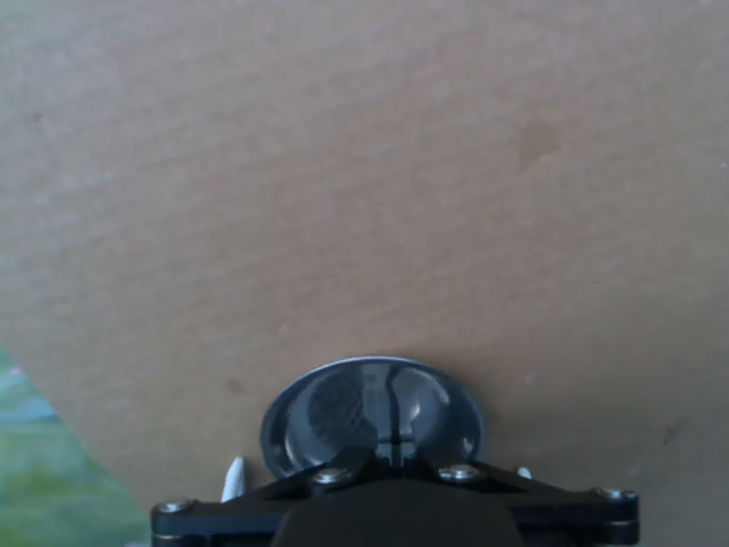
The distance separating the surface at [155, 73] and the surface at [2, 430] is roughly 16.3 centimeters.
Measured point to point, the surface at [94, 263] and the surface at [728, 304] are 19.4 centimeters apart.
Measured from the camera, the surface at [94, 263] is 20.8 centimeters away.
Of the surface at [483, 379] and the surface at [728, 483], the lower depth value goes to the surface at [483, 379].
